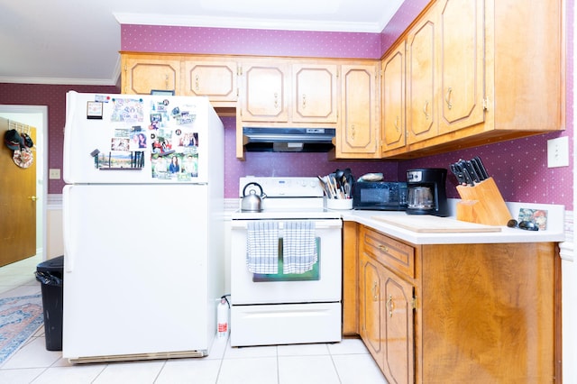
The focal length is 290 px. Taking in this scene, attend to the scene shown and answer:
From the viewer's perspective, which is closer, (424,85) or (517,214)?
(517,214)

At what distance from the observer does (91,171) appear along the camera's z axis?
1.64m

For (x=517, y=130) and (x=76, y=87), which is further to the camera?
(x=76, y=87)

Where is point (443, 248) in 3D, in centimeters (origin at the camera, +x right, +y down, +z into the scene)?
(63, 23, 115)

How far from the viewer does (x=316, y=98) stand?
2.30 meters

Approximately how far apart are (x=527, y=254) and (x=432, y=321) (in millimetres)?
488

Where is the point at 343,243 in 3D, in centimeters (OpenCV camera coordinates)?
(38, 36, 197)

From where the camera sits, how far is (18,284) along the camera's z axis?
3.15m

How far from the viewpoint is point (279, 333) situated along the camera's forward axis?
6.26 ft

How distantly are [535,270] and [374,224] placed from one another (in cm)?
69

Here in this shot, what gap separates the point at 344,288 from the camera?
196 centimetres

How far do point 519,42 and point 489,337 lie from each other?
122 cm

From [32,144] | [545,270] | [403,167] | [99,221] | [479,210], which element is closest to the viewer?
[545,270]

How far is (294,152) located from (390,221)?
53.0 inches

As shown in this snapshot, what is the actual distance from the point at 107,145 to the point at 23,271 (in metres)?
3.31

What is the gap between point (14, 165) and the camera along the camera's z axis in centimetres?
406

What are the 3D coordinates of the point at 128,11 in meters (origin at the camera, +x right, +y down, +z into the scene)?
(-1.23, -1.39, 2.20)

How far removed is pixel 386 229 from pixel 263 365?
1116mm

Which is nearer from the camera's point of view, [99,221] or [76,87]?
[99,221]

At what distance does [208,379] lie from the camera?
1594 millimetres

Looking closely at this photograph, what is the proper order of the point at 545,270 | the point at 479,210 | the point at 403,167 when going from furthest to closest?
1. the point at 403,167
2. the point at 479,210
3. the point at 545,270

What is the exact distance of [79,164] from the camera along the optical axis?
1.63m

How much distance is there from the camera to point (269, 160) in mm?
2605
